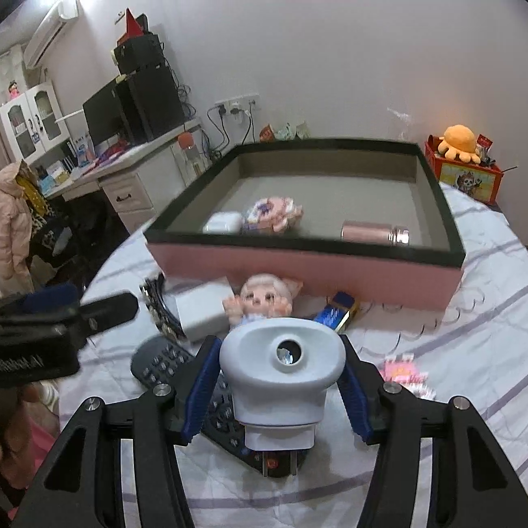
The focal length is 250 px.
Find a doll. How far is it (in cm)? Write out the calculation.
Location: (266, 295)
Edges: (223, 305), (299, 290)
Apparent size = √((299 - 223)² + (305 - 290)²) = 77 px
True size ≈ 5.8 cm
Distance from the camera = focal length · true size / apparent size = 250 · 5.8 / 77 = 18.8 cm
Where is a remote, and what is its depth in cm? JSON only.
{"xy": [160, 358], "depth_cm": 17.3}
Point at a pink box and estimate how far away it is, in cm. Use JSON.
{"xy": [340, 180], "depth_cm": 32.5}
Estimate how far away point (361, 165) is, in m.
0.319
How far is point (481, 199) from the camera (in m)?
0.722
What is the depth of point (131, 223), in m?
1.096
